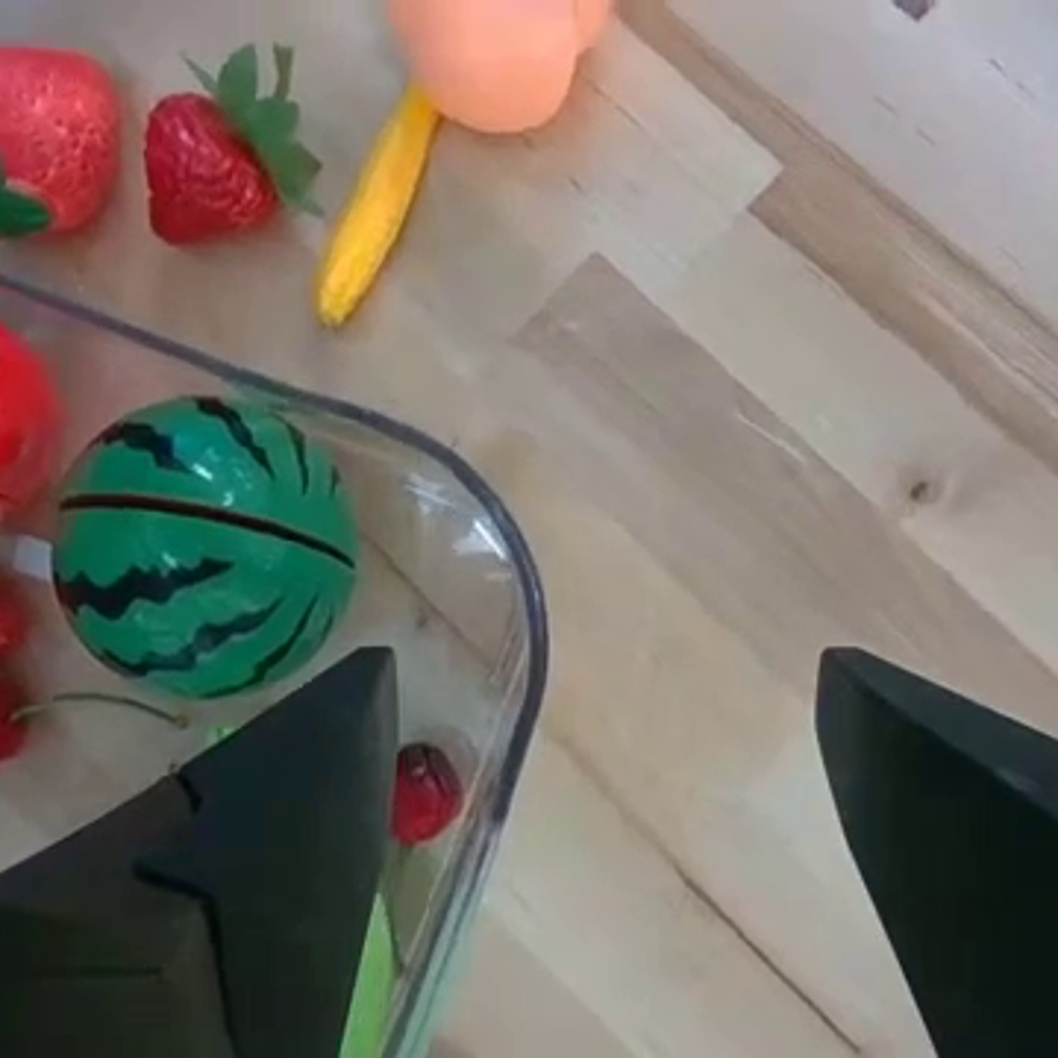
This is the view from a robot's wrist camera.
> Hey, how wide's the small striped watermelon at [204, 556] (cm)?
5.6 cm
